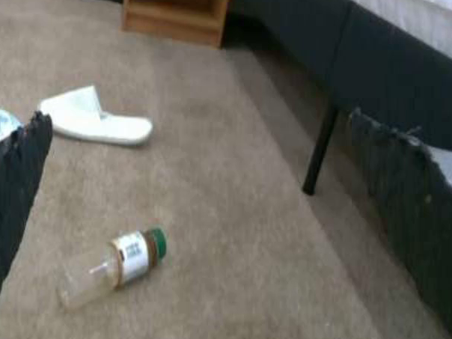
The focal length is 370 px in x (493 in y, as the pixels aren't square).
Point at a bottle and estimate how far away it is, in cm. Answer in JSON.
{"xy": [103, 269], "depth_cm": 52.6}
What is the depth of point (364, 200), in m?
0.876
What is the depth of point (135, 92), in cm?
106.7
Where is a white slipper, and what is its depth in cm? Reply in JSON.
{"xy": [75, 111], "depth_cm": 84.6}
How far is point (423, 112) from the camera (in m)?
0.568
